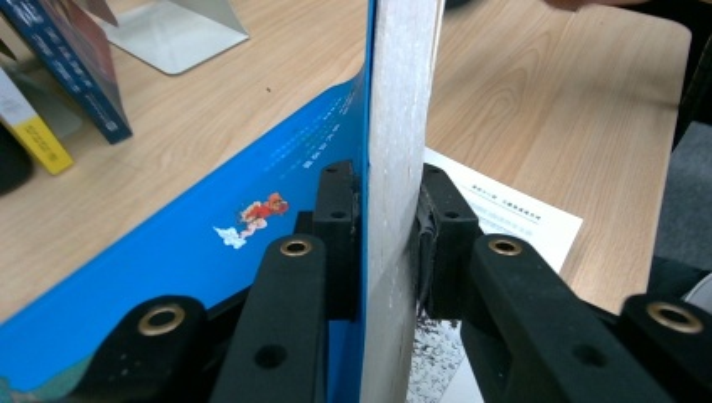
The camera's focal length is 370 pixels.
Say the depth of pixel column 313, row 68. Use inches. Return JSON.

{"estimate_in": 12.2}

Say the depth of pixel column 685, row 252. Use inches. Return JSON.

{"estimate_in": 40.7}

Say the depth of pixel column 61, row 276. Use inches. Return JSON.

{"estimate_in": 7.3}

